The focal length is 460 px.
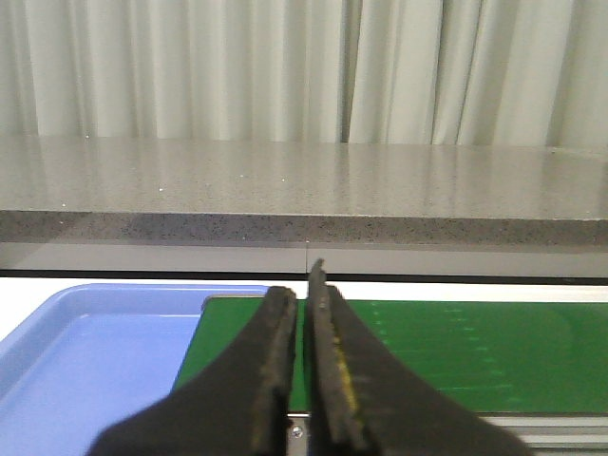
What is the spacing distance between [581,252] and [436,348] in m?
0.375

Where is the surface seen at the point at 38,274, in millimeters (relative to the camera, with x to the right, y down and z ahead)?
(-364, 92, 642)

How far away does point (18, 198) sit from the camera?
0.664m

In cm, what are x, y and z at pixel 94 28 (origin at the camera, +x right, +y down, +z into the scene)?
(-48.9, -41.6, 109.2)

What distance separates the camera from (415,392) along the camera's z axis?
0.070 metres

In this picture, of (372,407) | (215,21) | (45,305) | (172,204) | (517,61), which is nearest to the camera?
(372,407)

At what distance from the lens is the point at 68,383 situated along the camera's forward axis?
0.423 meters

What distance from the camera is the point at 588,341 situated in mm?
386

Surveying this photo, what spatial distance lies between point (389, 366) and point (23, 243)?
0.672m

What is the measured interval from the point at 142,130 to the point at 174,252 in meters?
0.651

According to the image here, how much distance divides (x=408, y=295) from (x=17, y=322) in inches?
18.15

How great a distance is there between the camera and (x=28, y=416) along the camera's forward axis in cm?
38.1

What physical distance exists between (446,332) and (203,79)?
927 millimetres

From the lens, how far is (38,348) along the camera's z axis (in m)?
0.459

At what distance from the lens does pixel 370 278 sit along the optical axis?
647 mm

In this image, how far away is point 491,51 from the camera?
1.134 metres

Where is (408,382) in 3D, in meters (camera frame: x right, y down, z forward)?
(0.016, 0.028, 0.074)

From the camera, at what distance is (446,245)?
62.7 cm

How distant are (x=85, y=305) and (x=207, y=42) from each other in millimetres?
763

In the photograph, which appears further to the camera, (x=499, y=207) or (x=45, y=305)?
(x=499, y=207)

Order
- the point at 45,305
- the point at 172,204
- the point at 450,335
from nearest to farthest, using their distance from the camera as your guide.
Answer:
the point at 450,335 < the point at 45,305 < the point at 172,204

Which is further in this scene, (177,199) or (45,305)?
(177,199)

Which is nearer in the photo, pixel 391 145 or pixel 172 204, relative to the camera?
pixel 172 204
